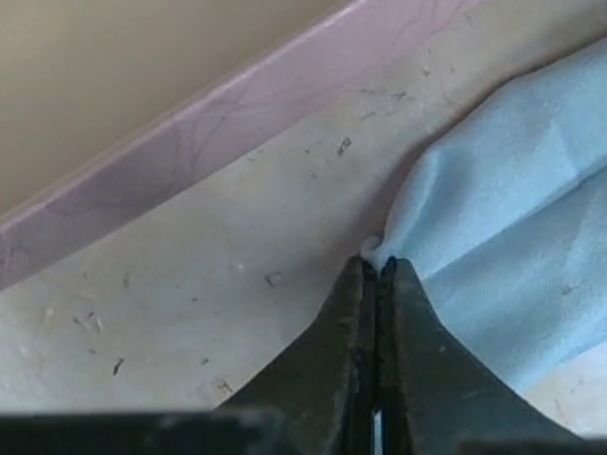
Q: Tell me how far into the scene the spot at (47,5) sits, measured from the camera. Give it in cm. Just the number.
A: 13.9
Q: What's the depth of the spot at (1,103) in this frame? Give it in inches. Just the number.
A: 5.5
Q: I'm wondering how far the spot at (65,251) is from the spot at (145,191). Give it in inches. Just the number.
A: 0.5
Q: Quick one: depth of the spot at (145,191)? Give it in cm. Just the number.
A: 9.8
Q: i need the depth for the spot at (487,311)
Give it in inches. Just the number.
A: 6.0
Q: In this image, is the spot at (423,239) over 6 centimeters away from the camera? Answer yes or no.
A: Yes
